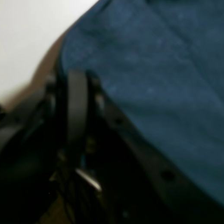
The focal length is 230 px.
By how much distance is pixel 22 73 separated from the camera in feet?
0.39

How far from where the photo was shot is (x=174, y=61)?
14.6 cm

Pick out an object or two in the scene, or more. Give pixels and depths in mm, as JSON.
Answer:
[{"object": "cloth", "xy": [218, 70], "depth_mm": 157}]

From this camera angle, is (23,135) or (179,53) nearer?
(23,135)

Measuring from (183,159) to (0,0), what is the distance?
136 millimetres

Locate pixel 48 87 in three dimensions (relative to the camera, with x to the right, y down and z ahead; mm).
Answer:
(-28, -10, 97)

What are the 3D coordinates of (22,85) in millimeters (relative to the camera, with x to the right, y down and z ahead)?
(-49, -14, 121)

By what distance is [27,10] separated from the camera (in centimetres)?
11.5

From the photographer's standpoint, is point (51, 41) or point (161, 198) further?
point (51, 41)

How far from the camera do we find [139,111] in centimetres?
13.7

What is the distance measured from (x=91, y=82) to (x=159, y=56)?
5.7cm

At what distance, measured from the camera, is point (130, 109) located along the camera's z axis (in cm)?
13.4

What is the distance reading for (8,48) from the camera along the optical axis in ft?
0.38

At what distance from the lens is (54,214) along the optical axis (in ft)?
2.44

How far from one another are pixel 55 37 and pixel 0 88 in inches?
1.61

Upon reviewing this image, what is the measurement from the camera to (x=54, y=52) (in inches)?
4.89

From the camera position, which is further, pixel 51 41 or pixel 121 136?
pixel 51 41
